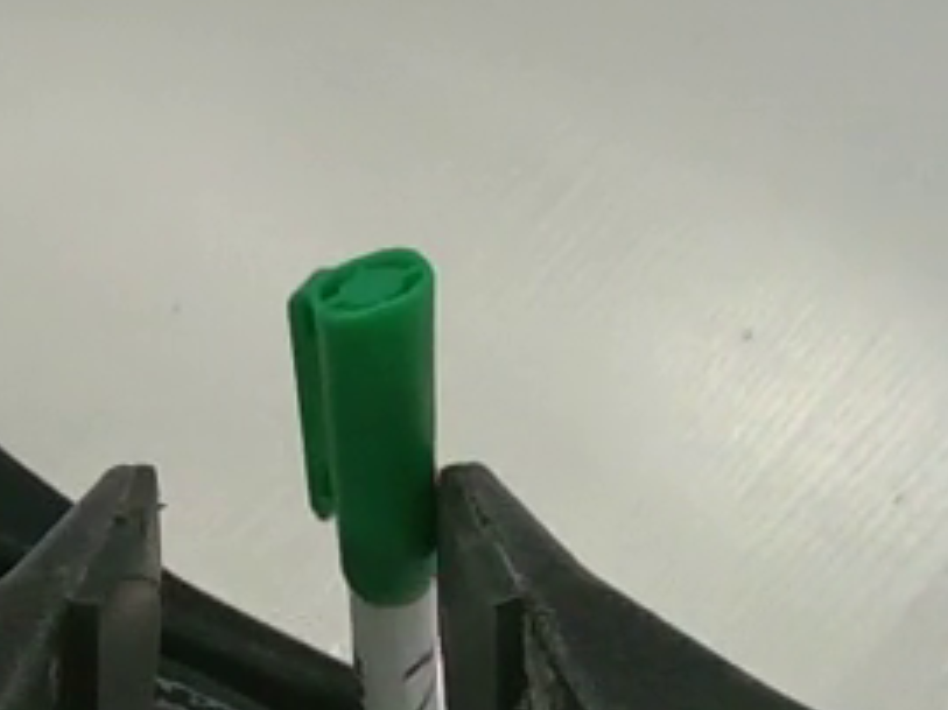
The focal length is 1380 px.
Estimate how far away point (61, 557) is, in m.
0.114
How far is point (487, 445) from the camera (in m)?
0.391
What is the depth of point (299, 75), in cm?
49.8
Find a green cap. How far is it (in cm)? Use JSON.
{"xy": [365, 320], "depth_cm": 13.0}
